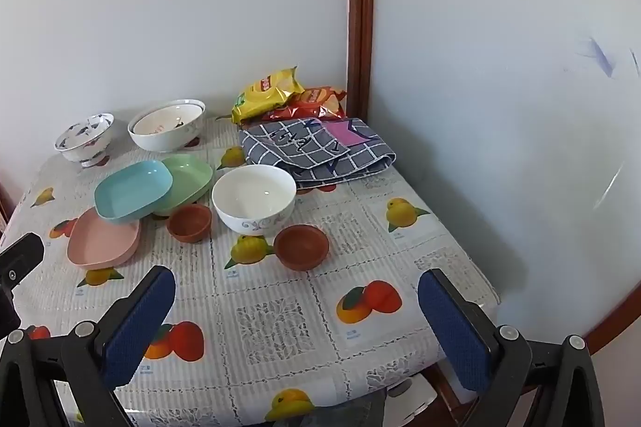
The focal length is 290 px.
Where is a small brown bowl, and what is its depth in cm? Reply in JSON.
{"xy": [300, 247], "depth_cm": 37.6}
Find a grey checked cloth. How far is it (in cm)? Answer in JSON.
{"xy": [320, 153], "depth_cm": 54.0}
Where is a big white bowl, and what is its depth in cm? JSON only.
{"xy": [153, 127], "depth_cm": 66.1}
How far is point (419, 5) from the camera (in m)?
0.492
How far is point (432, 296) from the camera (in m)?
0.093
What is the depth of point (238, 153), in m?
0.586
